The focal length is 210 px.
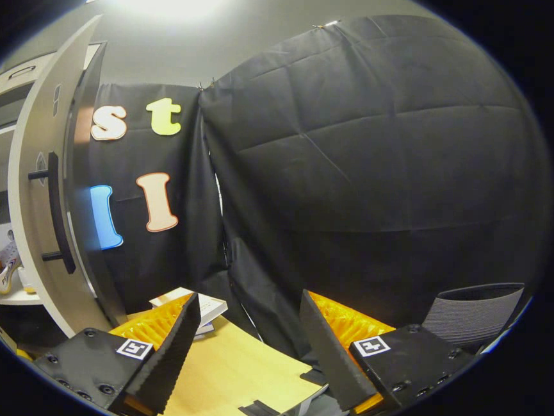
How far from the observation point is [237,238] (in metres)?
0.993

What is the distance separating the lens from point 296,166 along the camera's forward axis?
2.288 feet

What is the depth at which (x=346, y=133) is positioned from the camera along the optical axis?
0.572 meters

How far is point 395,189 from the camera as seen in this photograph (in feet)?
1.663

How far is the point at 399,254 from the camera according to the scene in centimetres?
51.7

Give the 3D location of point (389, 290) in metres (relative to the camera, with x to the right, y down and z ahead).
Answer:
(0.376, 0.294, 0.541)

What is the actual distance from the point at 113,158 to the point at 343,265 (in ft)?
3.492

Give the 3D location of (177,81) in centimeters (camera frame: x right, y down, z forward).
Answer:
(-60.9, -95.8, 96.9)

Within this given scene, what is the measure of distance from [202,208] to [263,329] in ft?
2.523

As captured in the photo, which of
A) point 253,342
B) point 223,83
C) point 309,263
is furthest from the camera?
point 223,83

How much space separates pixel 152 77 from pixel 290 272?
1.468 metres

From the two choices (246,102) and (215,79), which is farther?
(215,79)

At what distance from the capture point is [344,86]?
54.1cm

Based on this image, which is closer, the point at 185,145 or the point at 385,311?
the point at 385,311

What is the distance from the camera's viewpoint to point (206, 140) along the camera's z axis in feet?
3.389

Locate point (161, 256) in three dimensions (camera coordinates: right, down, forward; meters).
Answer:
(-0.523, 0.258, 0.804)

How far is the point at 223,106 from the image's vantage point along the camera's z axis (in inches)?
36.30

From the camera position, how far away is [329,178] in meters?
0.631

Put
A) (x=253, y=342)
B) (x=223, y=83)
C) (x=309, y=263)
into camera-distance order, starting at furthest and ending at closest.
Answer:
(x=223, y=83) → (x=309, y=263) → (x=253, y=342)

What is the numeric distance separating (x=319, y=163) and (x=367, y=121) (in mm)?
227

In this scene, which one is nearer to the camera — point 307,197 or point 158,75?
point 307,197

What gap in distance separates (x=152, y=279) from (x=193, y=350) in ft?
1.468

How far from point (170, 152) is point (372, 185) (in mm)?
931
